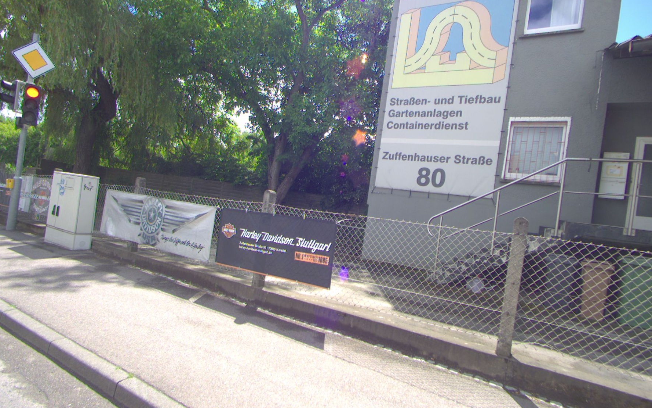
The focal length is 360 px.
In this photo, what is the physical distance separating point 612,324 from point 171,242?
704 centimetres

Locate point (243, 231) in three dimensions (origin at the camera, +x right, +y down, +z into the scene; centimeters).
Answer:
(-117, 37, 512)

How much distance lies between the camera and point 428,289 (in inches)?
263

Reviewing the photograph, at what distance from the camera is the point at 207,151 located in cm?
2146

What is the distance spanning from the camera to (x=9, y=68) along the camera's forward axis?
15.2 m

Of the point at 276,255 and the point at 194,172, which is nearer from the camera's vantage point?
the point at 276,255

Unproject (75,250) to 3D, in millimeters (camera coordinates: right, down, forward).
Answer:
(-4618, 831, 6803)

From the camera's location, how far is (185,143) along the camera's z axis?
23786mm

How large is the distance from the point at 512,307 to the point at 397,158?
15.4 ft

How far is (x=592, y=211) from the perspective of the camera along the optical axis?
726 centimetres

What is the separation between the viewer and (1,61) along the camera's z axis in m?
14.9

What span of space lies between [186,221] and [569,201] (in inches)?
297

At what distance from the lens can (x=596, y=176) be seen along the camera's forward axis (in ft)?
23.9

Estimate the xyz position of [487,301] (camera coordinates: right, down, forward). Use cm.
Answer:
(284, 164, 622)

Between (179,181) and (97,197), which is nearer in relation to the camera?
(97,197)

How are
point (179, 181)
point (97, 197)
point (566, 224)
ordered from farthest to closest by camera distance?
point (179, 181) → point (97, 197) → point (566, 224)

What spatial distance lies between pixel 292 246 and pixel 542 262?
2.77m

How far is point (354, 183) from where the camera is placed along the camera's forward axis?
59.2 ft

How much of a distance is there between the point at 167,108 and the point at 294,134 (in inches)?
241

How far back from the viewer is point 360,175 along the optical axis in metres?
18.4

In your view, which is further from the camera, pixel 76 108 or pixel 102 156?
pixel 102 156

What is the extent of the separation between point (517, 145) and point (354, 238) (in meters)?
9.36

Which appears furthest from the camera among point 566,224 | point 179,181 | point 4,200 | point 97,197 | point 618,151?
point 179,181
